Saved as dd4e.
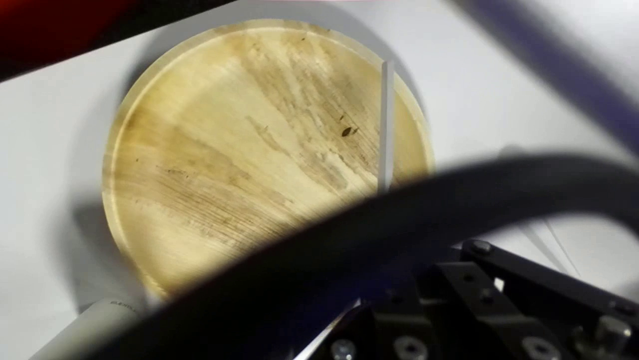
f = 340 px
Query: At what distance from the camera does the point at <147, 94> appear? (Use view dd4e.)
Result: 9.3 inches.
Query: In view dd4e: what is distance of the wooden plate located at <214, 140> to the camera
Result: 10.6 inches.
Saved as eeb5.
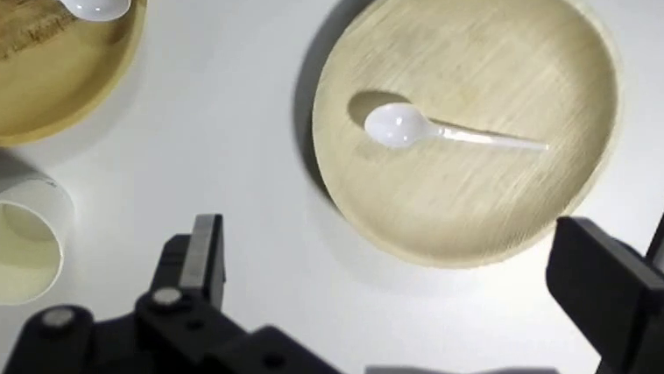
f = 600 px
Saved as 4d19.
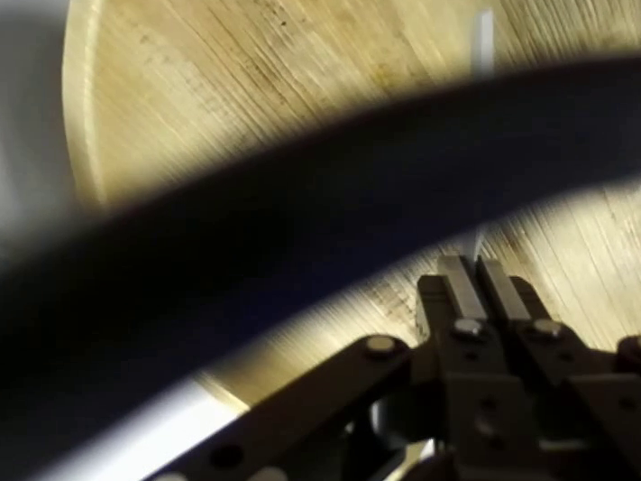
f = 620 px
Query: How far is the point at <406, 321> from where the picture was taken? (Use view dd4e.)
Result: 3.2 inches.
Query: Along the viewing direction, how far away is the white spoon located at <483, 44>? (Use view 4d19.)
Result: 7.5 inches.
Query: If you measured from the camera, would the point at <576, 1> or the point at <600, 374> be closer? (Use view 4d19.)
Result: The point at <600, 374>.
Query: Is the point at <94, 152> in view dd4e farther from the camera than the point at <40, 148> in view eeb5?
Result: No.
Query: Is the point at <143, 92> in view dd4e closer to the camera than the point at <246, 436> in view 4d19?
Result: No.
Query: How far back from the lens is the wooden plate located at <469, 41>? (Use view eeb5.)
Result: 19.0 inches.
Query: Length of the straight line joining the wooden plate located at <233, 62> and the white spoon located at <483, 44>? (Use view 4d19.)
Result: 3.1 inches.
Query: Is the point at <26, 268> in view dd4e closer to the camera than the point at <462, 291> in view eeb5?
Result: Yes.
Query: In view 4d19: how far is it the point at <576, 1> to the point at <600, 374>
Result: 5.0 inches.
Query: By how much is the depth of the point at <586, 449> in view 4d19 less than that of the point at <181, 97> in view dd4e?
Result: 6.3 inches.
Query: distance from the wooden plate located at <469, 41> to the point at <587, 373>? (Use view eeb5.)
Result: 13.8 inches.
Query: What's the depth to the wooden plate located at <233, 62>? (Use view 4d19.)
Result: 7.7 inches.
